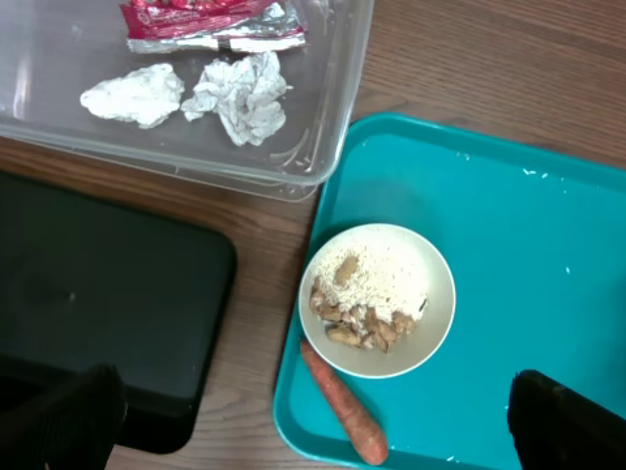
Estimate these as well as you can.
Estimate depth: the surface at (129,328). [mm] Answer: I'd say 361 mm.
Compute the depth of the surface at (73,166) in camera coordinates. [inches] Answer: Its depth is about 13.7 in.
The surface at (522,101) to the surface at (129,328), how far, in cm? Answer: 38.7 cm or so.
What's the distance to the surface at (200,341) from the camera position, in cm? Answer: Close to 36.5 cm.
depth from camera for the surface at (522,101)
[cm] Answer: Approximately 35.8 cm.
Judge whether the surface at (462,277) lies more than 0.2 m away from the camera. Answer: Yep
